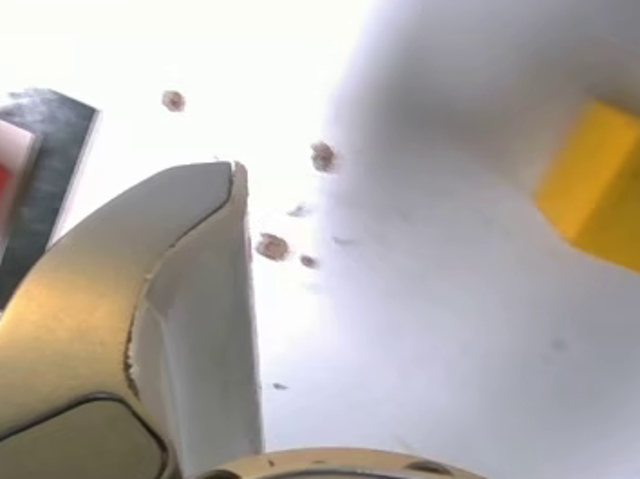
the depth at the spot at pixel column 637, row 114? 24.7 centimetres
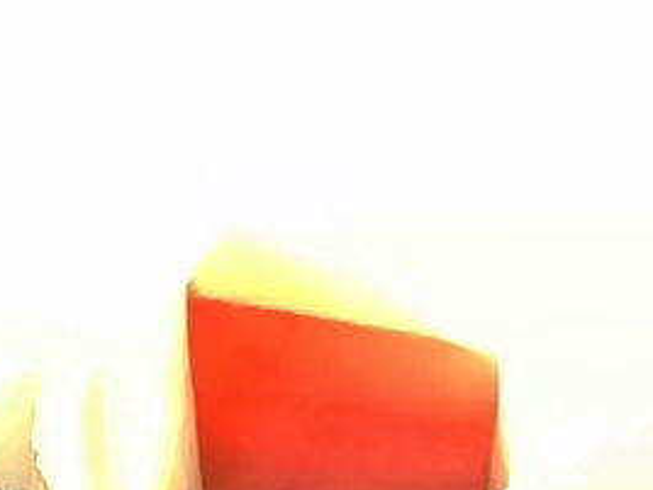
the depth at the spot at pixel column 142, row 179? 18.8 centimetres
